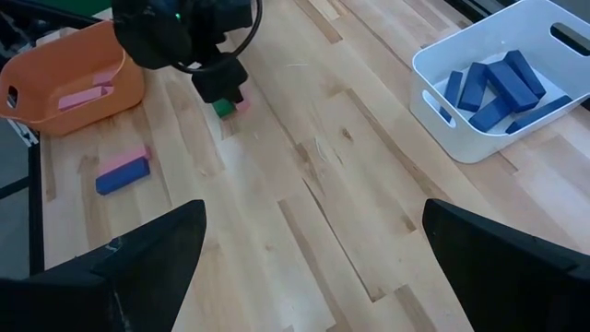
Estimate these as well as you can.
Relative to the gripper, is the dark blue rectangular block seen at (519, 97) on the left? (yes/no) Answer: No
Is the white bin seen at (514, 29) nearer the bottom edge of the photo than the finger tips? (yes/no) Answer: No
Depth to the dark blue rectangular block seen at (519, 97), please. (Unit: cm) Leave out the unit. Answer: 36.2
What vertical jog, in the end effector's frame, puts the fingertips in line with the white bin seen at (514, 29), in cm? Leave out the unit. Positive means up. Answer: +8.5
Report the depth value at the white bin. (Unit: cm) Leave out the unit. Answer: 39.1
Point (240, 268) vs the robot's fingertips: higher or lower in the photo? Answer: Lower
